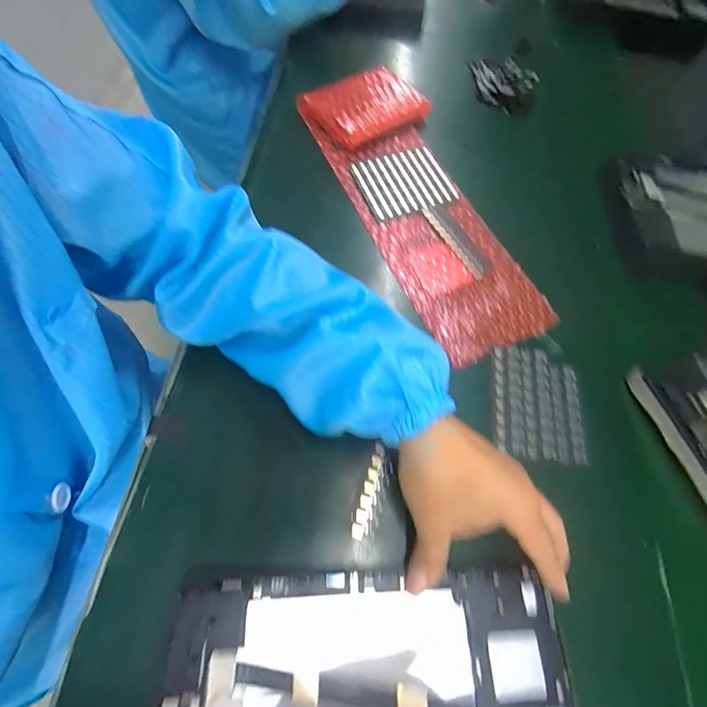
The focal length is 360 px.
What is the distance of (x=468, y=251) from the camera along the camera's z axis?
0.366m

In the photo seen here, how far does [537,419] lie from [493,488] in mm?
117

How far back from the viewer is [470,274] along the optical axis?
356 millimetres

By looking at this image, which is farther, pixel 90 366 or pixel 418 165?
pixel 418 165

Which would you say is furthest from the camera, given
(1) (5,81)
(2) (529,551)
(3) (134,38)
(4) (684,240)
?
(3) (134,38)

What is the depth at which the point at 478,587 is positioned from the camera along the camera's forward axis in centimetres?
23.9

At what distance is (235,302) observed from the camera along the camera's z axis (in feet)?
0.839

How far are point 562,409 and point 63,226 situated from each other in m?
0.366

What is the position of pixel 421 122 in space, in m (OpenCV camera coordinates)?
(0.080, -0.272, 0.430)

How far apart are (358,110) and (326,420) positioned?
37.8 centimetres

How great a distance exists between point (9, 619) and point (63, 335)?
19.5 centimetres

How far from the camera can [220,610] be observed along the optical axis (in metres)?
0.226

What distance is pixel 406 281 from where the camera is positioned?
0.351 metres

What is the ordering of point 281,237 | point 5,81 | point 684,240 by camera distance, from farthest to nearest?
1. point 684,240
2. point 281,237
3. point 5,81

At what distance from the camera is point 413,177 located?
0.409m

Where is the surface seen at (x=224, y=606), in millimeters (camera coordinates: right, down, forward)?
(-81, 157, 227)

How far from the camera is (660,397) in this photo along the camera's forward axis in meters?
0.300

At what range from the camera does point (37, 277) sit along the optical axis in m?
0.194

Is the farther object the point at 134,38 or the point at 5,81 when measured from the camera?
the point at 134,38

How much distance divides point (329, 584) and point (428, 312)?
9.10 inches

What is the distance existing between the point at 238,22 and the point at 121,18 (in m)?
0.223

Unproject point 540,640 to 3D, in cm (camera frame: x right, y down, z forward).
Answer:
(11.8, 18.1, 22.9)

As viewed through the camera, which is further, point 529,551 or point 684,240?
point 684,240
